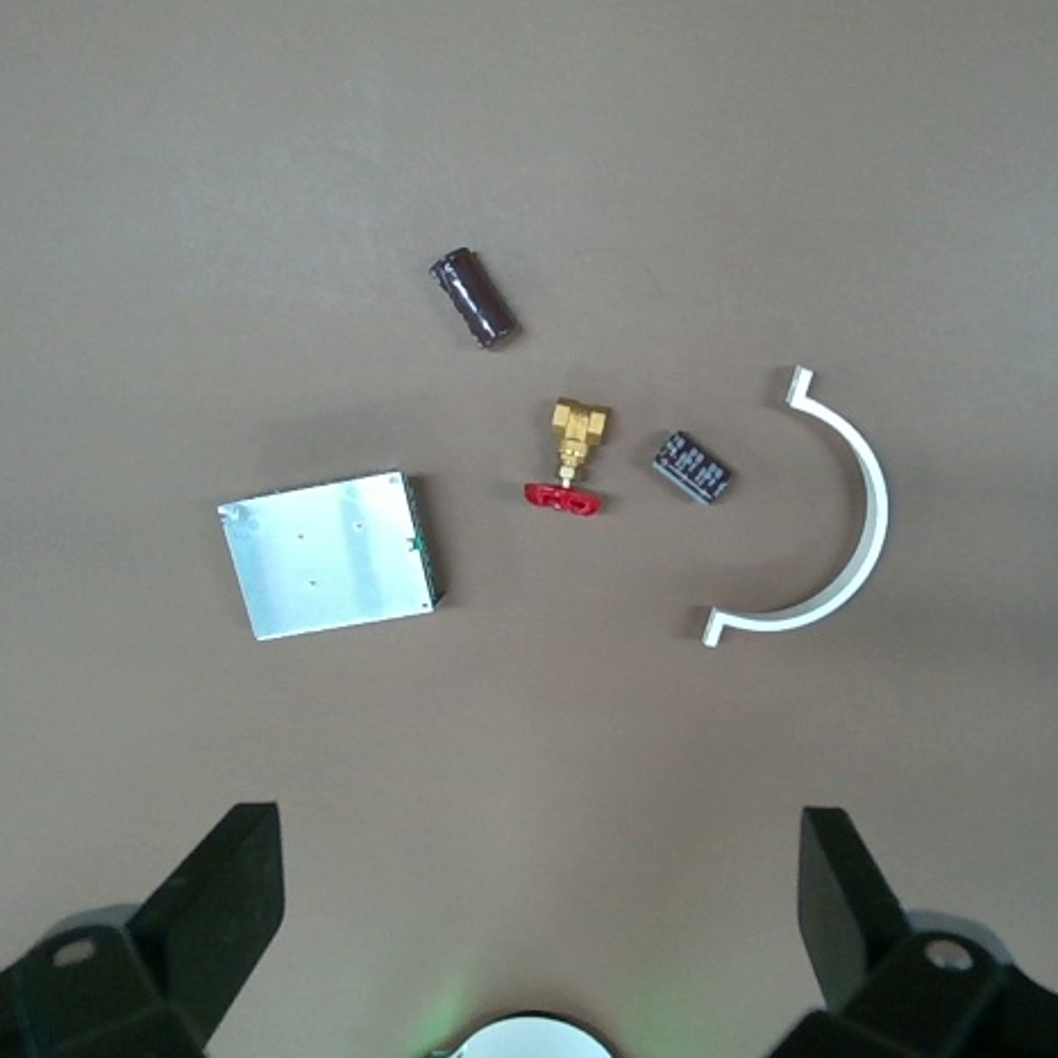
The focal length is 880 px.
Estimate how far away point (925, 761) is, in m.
0.65
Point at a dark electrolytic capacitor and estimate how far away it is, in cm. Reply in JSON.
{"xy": [459, 273], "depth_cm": 56.5}
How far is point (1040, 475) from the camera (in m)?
0.59
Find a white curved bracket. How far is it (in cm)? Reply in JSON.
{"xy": [847, 582], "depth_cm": 59.4}
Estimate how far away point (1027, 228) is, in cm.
56.2
